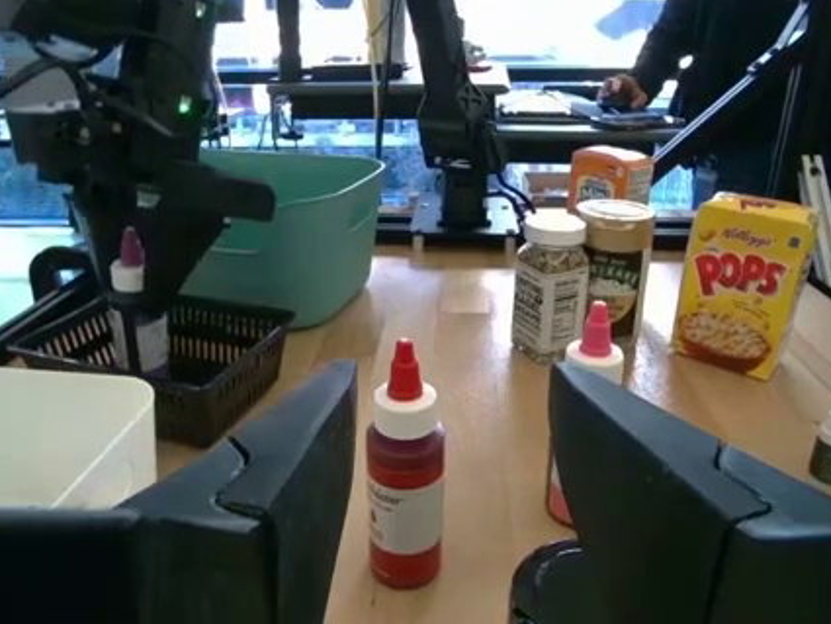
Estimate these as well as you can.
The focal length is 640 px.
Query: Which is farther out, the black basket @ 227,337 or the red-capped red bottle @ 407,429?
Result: the black basket
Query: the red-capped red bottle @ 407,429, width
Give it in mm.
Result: 32 mm
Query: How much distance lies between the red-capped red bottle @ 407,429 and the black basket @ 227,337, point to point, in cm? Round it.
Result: 25 cm
